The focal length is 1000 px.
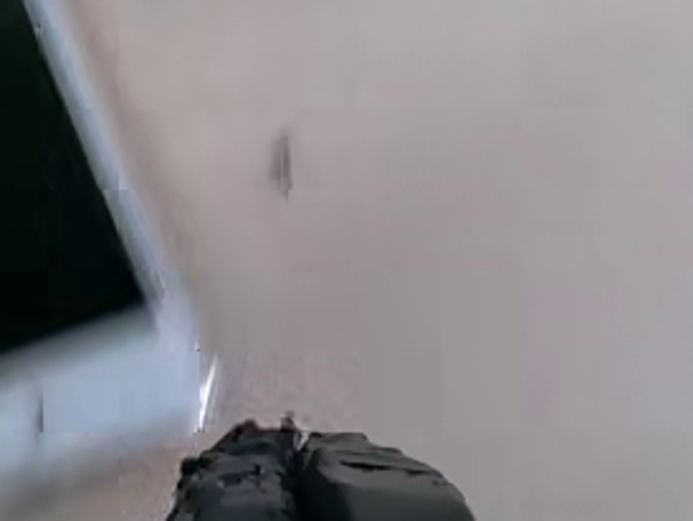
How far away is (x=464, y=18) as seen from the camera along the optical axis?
172mm

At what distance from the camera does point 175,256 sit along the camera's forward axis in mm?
145

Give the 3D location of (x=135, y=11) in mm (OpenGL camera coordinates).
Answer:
(-34, 40, -164)

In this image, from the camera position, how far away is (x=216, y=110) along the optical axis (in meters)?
0.157

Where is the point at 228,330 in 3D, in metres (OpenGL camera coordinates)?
(-0.017, -0.010, -0.140)

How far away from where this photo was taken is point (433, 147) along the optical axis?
160 mm

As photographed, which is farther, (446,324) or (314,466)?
(446,324)

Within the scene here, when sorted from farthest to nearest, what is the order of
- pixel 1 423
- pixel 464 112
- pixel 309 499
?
pixel 464 112 → pixel 1 423 → pixel 309 499

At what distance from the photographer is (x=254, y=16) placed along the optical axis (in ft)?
0.548

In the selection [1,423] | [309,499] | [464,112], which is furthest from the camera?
[464,112]

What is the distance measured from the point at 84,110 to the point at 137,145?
0.041 ft

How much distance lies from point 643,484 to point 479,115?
0.061 meters

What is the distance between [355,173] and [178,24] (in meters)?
0.038

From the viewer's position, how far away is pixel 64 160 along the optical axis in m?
0.152

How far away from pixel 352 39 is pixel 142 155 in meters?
0.040

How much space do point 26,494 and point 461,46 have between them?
0.098m

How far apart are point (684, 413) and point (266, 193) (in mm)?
66

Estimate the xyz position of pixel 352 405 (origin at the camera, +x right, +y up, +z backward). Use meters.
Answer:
(0.001, -0.020, -0.137)

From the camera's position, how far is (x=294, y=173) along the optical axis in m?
0.154

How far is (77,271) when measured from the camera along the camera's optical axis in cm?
14.2

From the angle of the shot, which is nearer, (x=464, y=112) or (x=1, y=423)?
(x=1, y=423)

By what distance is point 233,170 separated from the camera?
15.3 centimetres

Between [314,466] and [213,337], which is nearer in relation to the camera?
[314,466]
